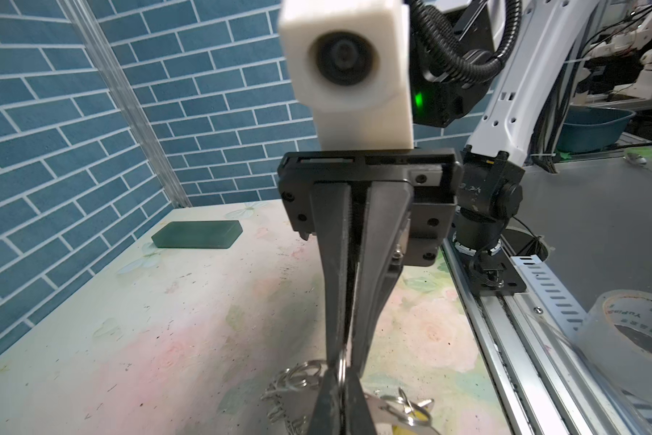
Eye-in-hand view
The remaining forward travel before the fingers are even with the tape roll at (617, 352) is 9.8 centimetres.
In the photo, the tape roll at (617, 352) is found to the right of the gripper.
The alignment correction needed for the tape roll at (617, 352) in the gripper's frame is 26.9 centimetres right and 10.6 centimetres down.
